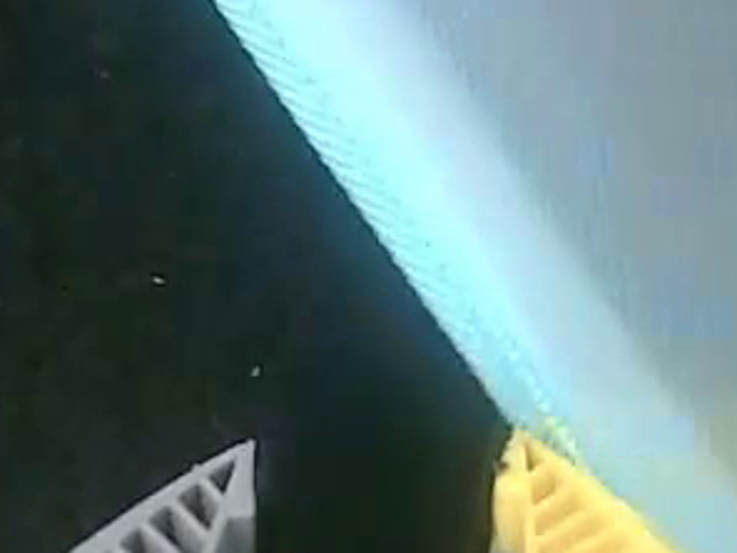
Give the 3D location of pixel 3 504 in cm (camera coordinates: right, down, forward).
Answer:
(-4.9, 3.0, 15.1)

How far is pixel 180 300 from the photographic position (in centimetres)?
15.8

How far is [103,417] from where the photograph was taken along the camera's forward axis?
15.4 cm

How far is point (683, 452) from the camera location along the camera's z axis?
148 millimetres

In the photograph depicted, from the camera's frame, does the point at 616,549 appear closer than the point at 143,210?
Yes

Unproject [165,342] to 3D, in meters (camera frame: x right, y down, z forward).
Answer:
(-0.028, 0.009, 0.157)

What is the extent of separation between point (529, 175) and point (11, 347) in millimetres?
75

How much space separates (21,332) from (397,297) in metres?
0.05

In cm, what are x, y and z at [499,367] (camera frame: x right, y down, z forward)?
(1.7, 1.2, 14.8)

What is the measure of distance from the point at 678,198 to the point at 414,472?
2.05 inches

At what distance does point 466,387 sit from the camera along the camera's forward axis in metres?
0.15

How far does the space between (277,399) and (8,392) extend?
0.04m

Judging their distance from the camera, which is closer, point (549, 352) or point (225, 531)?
point (225, 531)

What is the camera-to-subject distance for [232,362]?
15.6 centimetres

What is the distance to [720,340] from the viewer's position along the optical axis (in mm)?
151

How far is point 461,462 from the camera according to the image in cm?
15.2

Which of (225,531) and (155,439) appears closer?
(225,531)

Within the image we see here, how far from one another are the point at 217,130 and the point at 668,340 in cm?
7.0

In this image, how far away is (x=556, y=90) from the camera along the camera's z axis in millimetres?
158

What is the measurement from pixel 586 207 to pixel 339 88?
0.04 m

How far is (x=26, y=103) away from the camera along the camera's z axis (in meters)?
0.17
